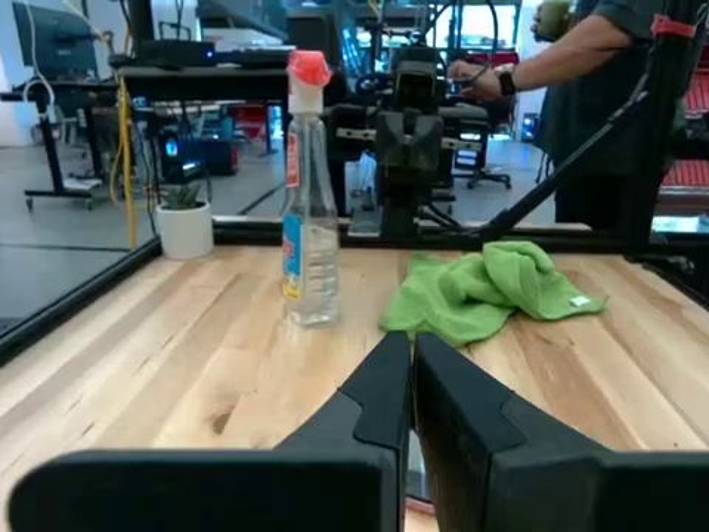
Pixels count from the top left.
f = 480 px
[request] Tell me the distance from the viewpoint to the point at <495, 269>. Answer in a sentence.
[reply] I'd estimate 54.8 cm.
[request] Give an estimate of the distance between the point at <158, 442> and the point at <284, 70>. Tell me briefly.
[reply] Looks like 84.9 cm.
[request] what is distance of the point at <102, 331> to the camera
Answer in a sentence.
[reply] I'd estimate 50.5 cm.
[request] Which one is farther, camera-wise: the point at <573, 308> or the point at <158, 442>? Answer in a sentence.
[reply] It's the point at <573, 308>.
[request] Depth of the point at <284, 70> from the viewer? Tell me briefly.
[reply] Somewhere near 100.5 cm.
